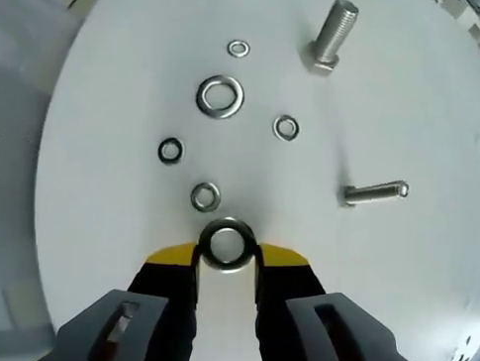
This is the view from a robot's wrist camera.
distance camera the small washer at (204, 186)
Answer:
5.3 inches
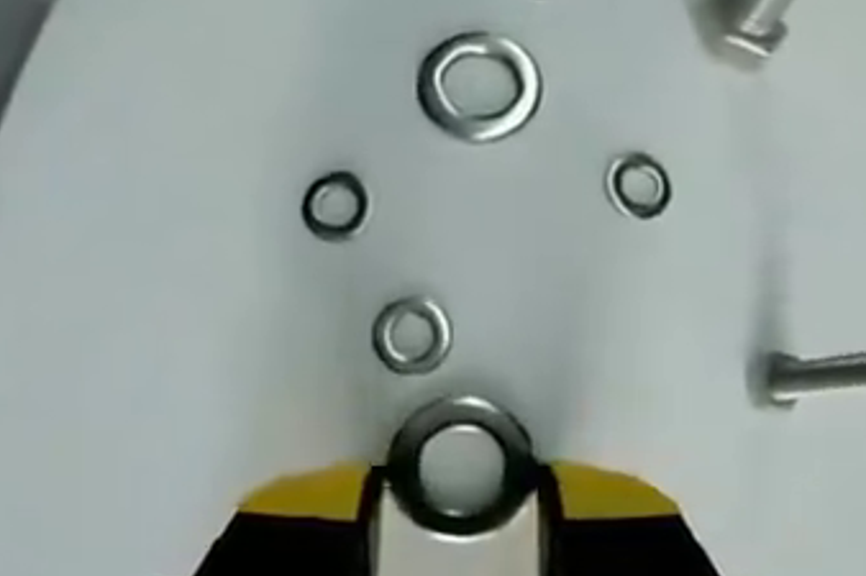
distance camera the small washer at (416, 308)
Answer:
5.2 inches
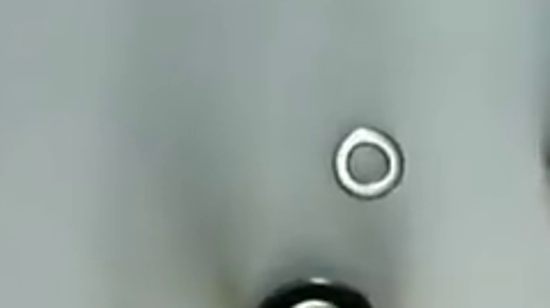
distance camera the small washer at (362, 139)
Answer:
5.1 inches
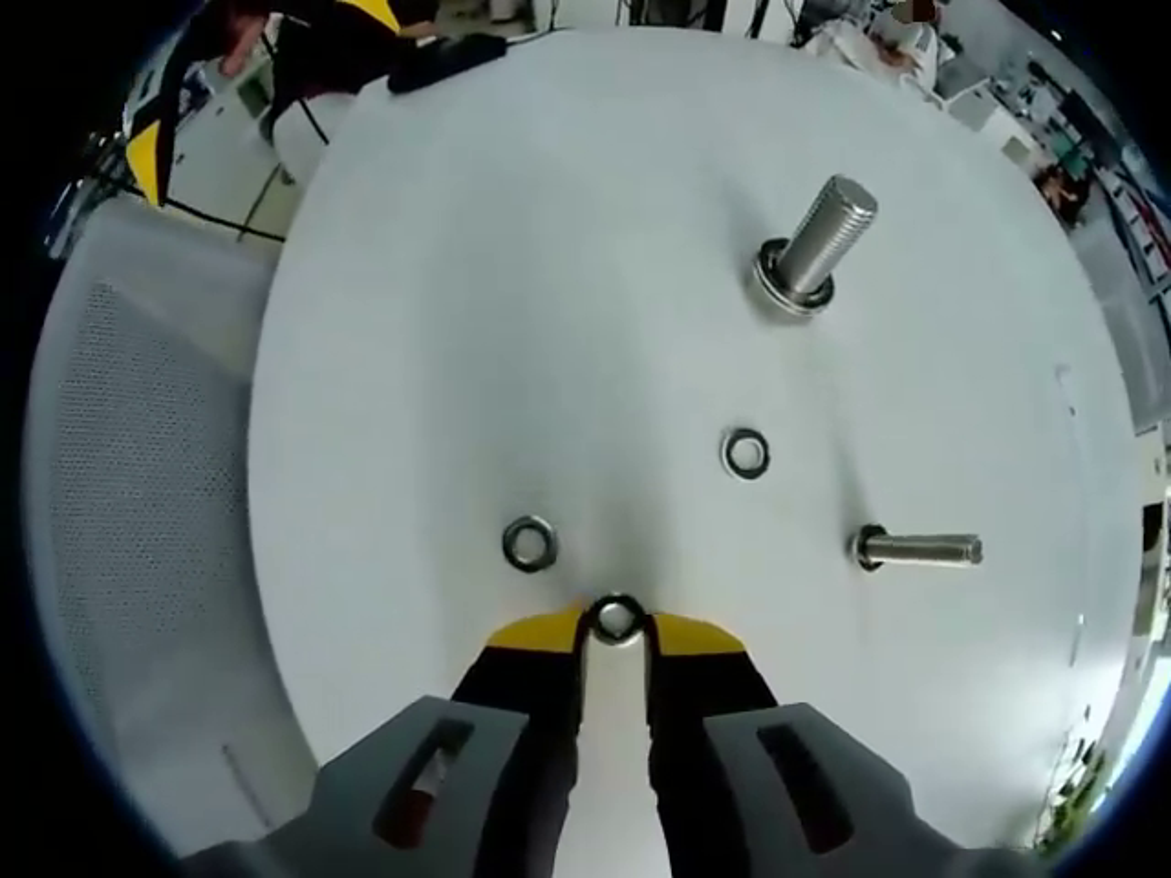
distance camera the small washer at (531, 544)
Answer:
5.0 inches
